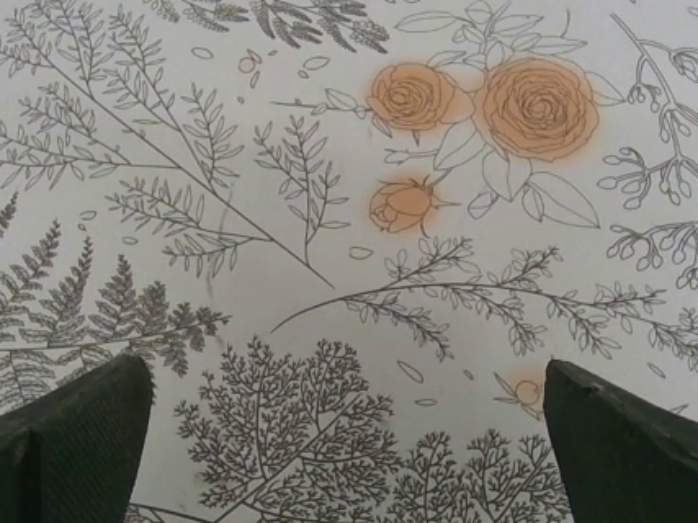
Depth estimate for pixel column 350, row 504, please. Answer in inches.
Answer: 6.7 in
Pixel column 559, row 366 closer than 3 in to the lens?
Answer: Nope
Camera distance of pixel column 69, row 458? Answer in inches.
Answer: 4.1 in
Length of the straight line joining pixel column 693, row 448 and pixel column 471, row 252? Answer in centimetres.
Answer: 11.1 cm
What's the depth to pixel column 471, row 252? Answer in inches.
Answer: 7.7 in
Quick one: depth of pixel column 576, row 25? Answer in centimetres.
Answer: 22.4 cm
